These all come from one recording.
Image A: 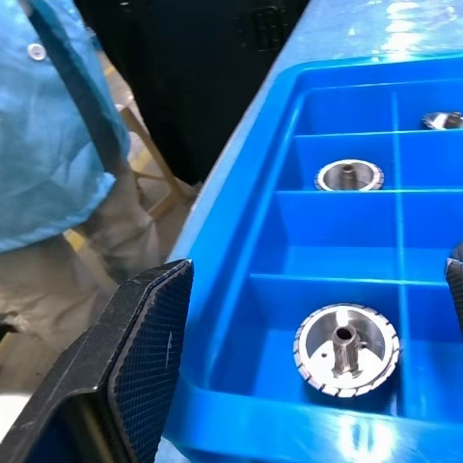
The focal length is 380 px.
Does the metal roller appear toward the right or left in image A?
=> right
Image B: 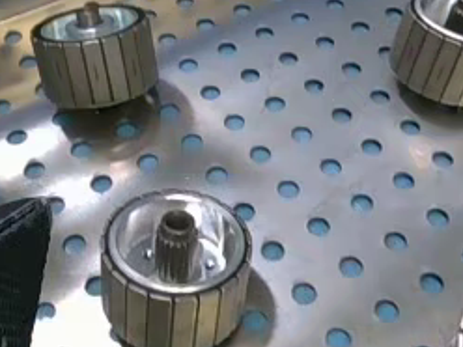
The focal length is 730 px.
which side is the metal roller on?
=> left
